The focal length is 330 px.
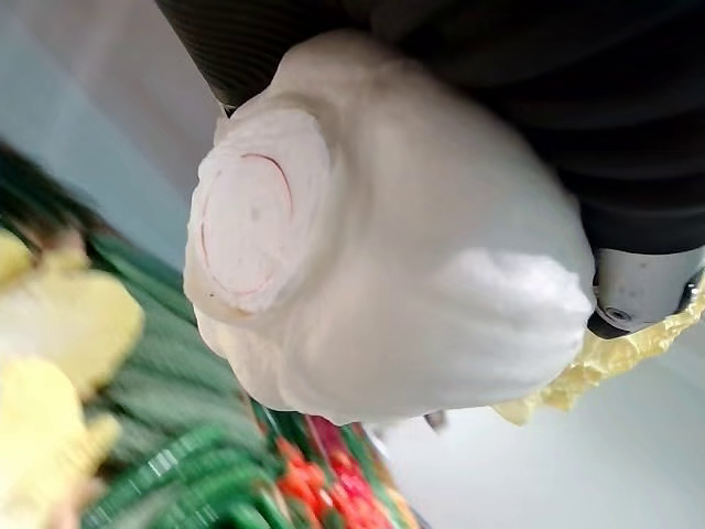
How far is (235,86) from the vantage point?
0.10 meters

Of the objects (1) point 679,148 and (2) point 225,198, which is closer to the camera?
(1) point 679,148

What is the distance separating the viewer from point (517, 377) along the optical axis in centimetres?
7.8

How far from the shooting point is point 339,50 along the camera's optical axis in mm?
75

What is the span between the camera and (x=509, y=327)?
72 millimetres

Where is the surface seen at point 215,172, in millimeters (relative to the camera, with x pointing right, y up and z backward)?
(-35, 24, -80)

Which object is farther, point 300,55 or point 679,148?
point 300,55

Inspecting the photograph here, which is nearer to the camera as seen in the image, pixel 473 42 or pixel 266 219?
pixel 473 42

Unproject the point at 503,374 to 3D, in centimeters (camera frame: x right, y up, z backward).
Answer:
(3.3, -2.3, -7.7)

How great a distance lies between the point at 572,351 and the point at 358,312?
0.174 ft

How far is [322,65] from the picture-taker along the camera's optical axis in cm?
7.6

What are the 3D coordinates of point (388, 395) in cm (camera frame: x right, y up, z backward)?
(0.6, -2.8, -7.9)

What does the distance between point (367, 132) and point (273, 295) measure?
1.64 inches

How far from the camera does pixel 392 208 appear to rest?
6.9 centimetres

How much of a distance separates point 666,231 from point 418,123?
0.194 ft

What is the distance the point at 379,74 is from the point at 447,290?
48mm

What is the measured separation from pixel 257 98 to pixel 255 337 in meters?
0.06

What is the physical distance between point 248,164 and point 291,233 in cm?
1.9

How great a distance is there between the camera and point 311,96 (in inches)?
3.01

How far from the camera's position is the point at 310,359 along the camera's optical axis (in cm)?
7.9

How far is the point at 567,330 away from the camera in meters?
0.08
